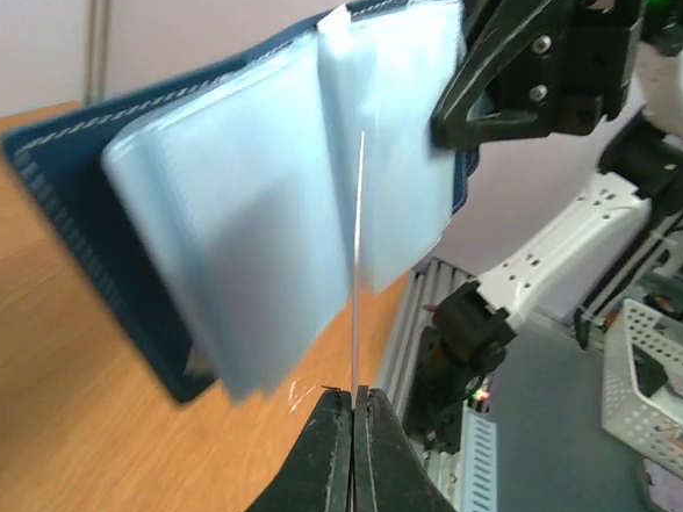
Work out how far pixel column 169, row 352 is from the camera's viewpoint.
About 142 millimetres.

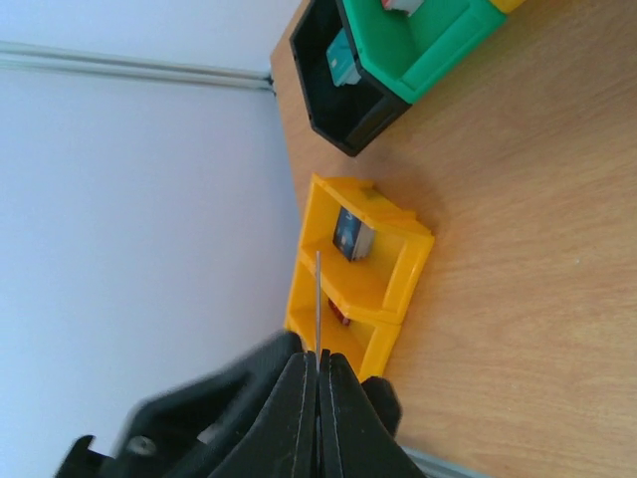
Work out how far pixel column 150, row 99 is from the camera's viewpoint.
About 721 millimetres.

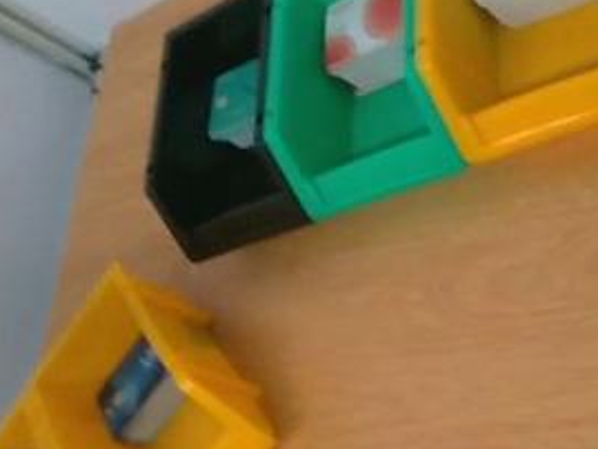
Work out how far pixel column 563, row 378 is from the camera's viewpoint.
About 446 millimetres.

